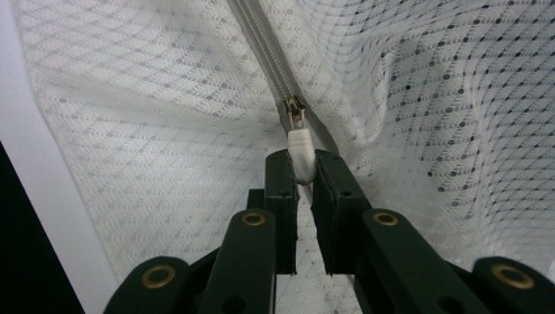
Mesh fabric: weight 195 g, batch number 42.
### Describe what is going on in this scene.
A dark two-fingered gripper is holding the pale pull tab of a zipper. The zipper has grey tape and is set in a white mesh fabric with rows of small holes. A plain pale surface and a black area show at the left side.

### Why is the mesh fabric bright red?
The mesh fabric isn't red; it is white.

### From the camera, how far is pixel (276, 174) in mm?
89

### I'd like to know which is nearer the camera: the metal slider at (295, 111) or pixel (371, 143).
metal slider at (295, 111)

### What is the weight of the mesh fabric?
195 g

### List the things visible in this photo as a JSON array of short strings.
["mesh fabric", "zipper", "zipper slider", "pull tab", "gripper fingers"]

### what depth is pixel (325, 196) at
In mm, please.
85

